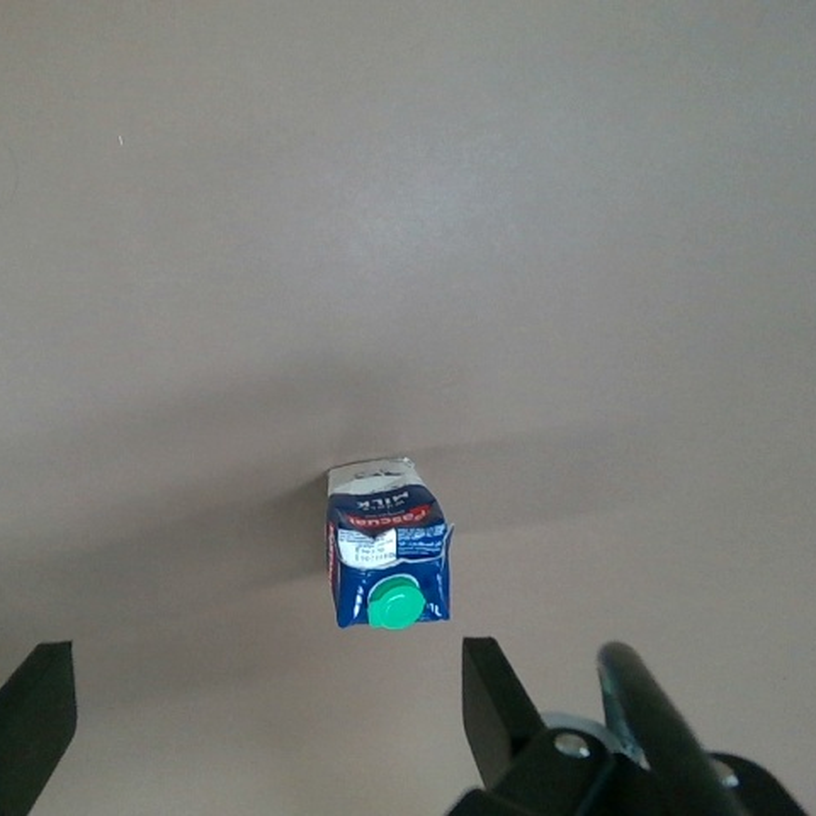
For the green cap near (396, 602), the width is 3 cm.
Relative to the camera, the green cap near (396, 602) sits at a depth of 39 cm.
